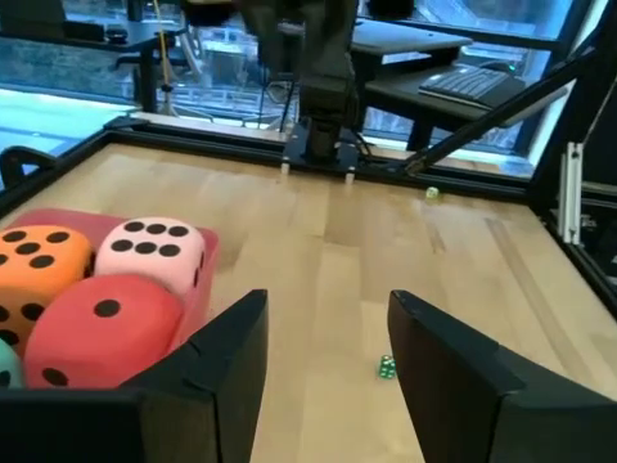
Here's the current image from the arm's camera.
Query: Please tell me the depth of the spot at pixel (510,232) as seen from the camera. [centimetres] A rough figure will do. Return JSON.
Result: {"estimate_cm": 62}
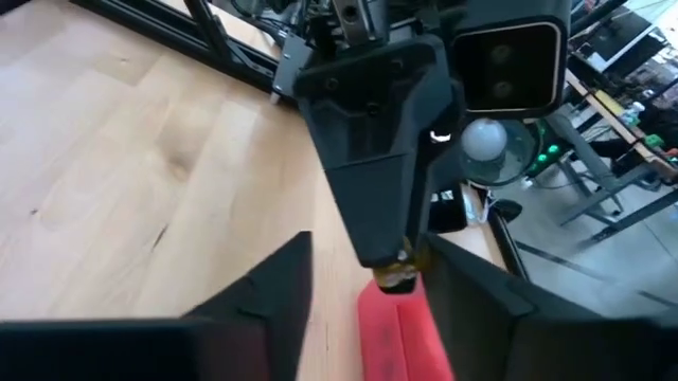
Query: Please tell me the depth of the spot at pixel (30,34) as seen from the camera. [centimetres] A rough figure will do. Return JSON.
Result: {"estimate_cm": 37}
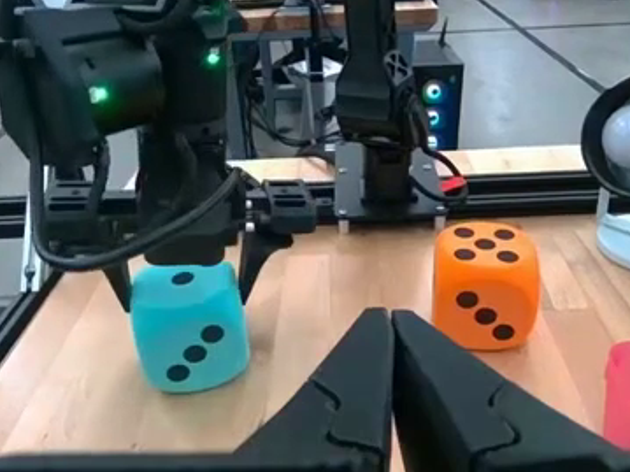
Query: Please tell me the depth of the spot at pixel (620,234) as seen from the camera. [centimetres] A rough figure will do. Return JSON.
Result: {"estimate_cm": 57}
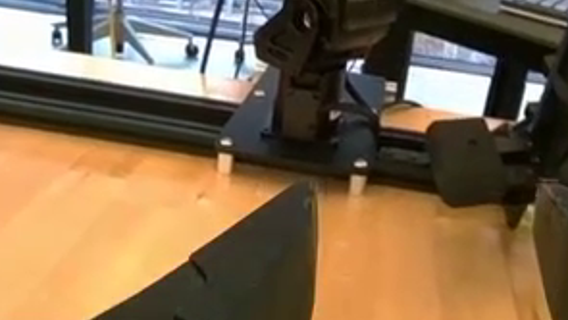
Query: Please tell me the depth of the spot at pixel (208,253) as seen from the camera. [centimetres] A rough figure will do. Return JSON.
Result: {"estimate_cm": 8}
